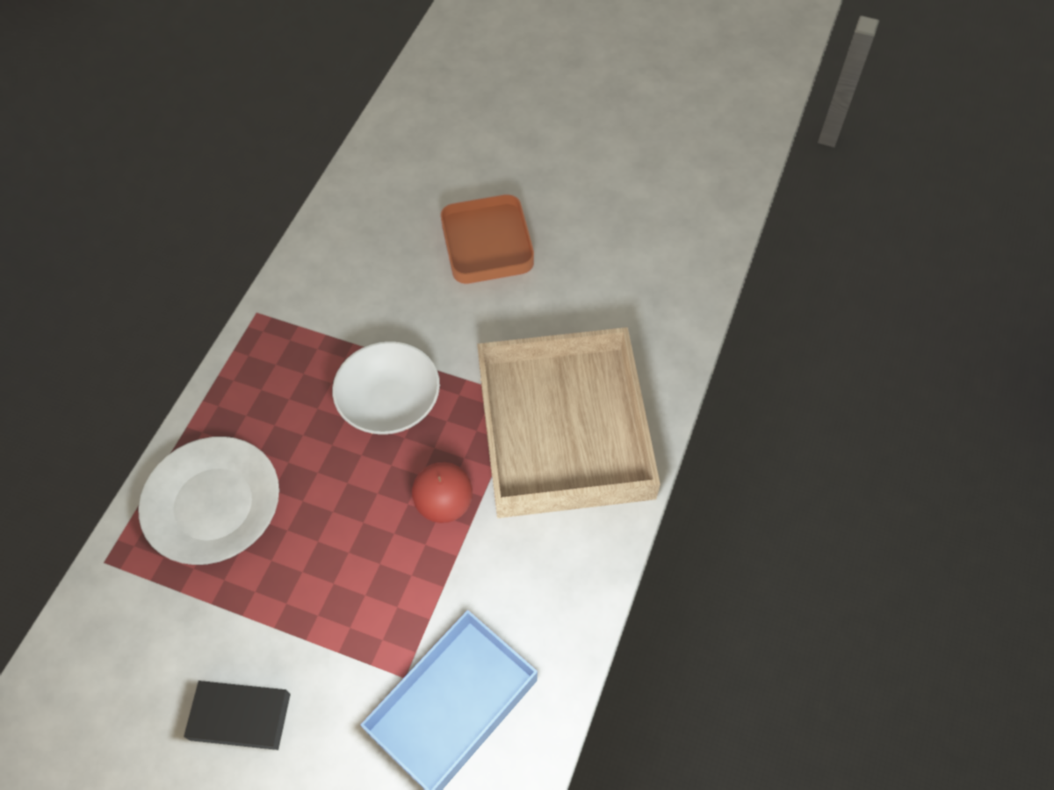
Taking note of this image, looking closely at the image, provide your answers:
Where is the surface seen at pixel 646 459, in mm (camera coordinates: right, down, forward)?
(158, 86, 1333)

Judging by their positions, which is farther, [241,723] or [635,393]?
[635,393]

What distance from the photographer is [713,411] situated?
7.766ft

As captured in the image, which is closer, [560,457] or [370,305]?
[560,457]

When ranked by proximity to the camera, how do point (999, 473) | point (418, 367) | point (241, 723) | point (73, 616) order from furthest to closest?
point (999, 473), point (418, 367), point (73, 616), point (241, 723)

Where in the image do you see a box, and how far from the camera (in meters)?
(237, 714), 1.175 meters

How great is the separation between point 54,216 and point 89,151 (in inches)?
9.28

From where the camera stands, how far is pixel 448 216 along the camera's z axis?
5.158 ft

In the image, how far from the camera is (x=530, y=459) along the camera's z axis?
1.360 m

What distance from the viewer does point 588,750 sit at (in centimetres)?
199.1

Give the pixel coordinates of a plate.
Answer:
(208, 500)

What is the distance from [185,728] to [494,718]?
14.18 inches

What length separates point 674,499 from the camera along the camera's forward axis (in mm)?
2256

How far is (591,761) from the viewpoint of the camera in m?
1.980

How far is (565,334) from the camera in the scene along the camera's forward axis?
4.609 ft

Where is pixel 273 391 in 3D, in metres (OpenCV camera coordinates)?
(-0.359, -0.004, 1.421)

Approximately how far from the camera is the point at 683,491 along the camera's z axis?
89.17 inches

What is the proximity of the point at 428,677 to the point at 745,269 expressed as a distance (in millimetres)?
760

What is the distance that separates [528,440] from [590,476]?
0.328ft
